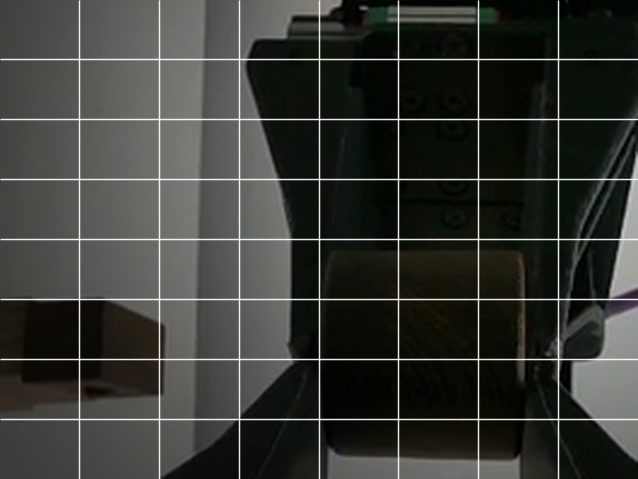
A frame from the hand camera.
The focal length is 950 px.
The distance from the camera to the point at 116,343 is 361 millimetres.
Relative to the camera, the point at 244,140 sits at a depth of 856 millimetres.
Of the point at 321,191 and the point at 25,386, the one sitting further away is the point at 25,386.
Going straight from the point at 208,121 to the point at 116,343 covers 532 millimetres.
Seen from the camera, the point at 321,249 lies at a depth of 167 millimetres.
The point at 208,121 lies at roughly 872 millimetres from the camera.
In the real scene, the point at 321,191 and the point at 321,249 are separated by 13 millimetres, point to point.
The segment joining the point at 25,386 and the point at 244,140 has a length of 522 millimetres.
